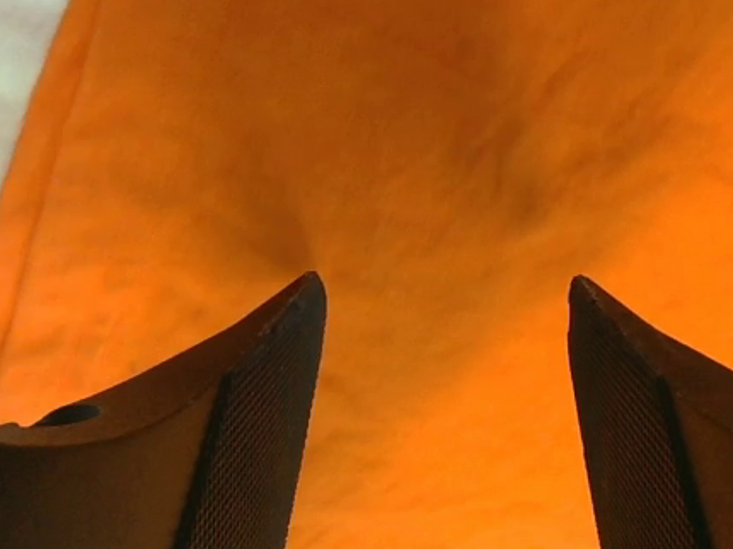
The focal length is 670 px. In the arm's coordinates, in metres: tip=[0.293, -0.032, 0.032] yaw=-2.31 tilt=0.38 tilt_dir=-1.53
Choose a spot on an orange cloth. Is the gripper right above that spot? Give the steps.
Orange cloth: at (455, 52)
Spot straight below the gripper: (421, 239)
Offset right in the image ≈ 0.009 m
Offset up in the image ≈ 0.048 m
Image right, in the arm's axes = (cos(yaw), sin(yaw)) = (cos(-2.31), sin(-2.31)) = (-0.674, -0.739)
Image up, in the arm's axes = (-sin(yaw), cos(yaw)) = (0.739, -0.674)
Move = offset right × image right + offset up × image up = 0.009 × (-0.674, -0.739) + 0.048 × (0.739, -0.674) = (0.029, -0.039) m
Goal = tip + move = (0.293, -0.032) + (0.029, -0.039) = (0.322, -0.071) m
Distance to move = √(0.029² + (-0.039)²) = 0.049 m
Lined up (within 0.02 m)? 0.049 ≥ 0.02, so no
